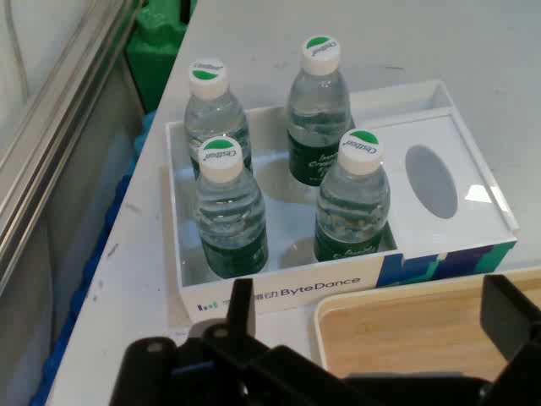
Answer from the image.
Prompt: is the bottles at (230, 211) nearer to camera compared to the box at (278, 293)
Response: yep

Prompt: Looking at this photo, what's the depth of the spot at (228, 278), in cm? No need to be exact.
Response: 48 cm

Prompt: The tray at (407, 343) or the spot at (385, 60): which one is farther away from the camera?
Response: the spot at (385, 60)

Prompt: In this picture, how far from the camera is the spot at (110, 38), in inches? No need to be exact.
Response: 31 in

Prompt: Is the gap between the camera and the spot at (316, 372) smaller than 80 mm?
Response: nope

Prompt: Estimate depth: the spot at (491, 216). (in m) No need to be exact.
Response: 0.46 m

